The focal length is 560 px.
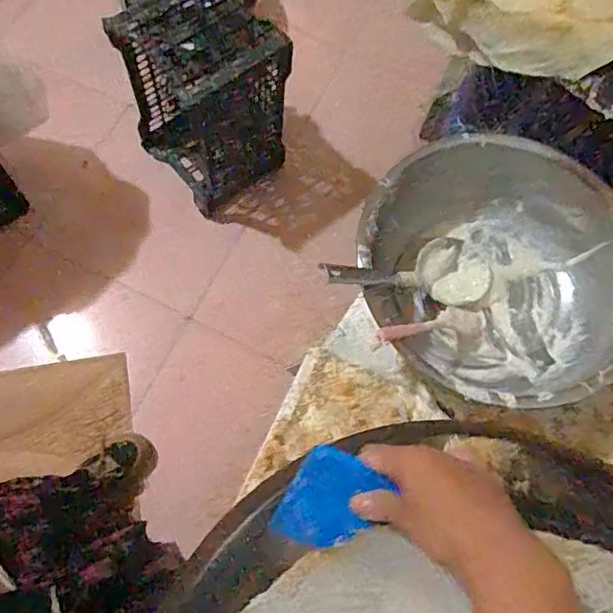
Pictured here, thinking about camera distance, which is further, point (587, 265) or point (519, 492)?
point (587, 265)

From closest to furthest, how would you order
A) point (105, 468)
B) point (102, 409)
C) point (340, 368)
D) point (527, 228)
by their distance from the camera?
1. point (340, 368)
2. point (527, 228)
3. point (105, 468)
4. point (102, 409)

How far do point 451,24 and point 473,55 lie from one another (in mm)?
59

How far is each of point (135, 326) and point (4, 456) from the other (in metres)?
0.431

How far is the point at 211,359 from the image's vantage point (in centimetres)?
142.7

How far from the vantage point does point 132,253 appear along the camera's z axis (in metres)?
1.559

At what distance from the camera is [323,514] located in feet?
1.484

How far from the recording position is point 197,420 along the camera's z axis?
53.40 inches

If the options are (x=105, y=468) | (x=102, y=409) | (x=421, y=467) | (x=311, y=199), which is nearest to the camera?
(x=421, y=467)

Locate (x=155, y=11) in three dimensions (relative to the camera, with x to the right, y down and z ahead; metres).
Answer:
(-0.352, -0.680, 1.243)

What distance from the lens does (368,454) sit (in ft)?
1.452

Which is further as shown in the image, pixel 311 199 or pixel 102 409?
pixel 311 199

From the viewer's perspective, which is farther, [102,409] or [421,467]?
[102,409]

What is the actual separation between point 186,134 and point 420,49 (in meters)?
0.706

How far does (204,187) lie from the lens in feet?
5.170

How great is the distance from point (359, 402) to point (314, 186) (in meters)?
0.914

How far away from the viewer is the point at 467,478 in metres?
0.408

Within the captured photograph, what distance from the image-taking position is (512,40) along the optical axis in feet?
2.567

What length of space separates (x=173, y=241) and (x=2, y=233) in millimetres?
458

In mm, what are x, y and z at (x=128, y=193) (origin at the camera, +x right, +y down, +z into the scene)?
(-526, -331, 1584)

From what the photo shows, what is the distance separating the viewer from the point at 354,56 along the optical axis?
1.680m

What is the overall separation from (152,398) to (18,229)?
0.603 m

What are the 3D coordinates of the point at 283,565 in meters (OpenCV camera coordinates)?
(-0.021, 0.209, 0.454)
